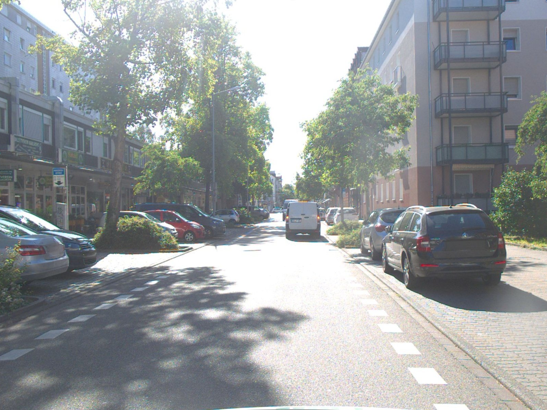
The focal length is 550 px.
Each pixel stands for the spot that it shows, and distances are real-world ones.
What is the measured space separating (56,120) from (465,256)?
2790 cm

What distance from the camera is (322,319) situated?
757 cm

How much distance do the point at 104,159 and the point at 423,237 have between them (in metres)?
27.7

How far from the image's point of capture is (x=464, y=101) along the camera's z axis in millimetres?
31453

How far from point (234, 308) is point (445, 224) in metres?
3.92

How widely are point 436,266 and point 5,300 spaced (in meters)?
6.97

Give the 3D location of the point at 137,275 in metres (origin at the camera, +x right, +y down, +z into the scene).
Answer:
(-3.53, 1.74, 14.50)

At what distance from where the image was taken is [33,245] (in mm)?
10691

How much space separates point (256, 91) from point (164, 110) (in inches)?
1341

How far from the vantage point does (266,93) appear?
5756cm

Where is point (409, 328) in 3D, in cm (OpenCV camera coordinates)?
(175, 151, 703)

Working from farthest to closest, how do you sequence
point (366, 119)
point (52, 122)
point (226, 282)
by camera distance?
1. point (52, 122)
2. point (366, 119)
3. point (226, 282)

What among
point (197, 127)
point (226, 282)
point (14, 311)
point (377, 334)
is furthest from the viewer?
point (197, 127)

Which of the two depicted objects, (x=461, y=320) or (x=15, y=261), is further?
(x=15, y=261)

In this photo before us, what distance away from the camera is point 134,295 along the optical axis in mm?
10664

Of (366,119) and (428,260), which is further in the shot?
(366,119)

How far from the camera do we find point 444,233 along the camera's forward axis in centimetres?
949

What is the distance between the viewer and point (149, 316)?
8.36m

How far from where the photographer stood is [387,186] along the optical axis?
146ft

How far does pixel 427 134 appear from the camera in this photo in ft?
109

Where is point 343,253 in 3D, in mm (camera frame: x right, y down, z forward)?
(2424, 1599, 19146)

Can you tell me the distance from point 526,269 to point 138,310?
8468 mm
